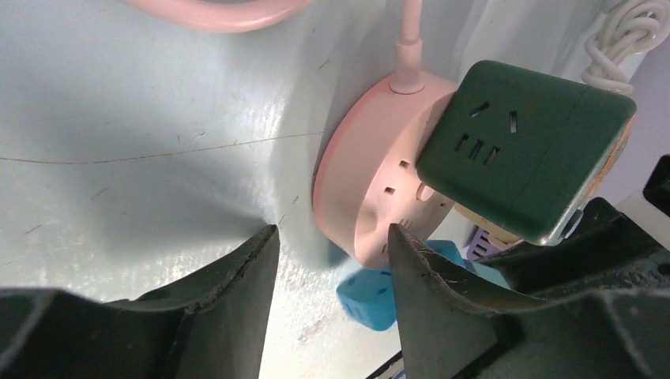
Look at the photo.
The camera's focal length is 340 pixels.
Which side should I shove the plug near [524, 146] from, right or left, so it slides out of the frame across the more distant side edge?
right
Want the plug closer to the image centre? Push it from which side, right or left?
right
